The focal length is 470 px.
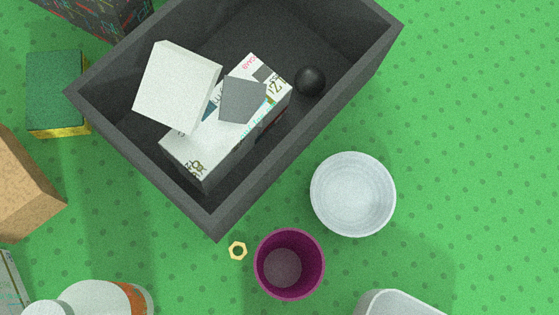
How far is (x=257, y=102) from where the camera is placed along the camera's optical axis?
51.1 centimetres

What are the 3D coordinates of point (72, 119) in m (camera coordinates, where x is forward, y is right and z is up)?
(0.537, -0.237, 0.044)

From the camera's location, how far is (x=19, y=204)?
1.532 ft

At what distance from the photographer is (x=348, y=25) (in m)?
0.56

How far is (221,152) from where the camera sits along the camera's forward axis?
494 mm

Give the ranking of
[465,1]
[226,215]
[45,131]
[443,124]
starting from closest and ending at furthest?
1. [226,215]
2. [45,131]
3. [443,124]
4. [465,1]

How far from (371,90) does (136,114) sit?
301mm

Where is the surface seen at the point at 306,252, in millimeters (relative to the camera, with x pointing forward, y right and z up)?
(511, 30, -103)

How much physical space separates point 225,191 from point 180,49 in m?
0.18

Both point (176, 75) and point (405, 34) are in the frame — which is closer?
point (176, 75)

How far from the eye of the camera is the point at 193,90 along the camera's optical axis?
1.486ft

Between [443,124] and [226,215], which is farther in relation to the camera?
[443,124]

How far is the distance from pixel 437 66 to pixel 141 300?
0.47m

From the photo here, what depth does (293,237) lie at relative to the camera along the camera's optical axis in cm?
50.0

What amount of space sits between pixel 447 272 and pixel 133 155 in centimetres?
38.2

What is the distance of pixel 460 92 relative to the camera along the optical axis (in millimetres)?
627

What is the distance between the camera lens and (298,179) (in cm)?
57.6
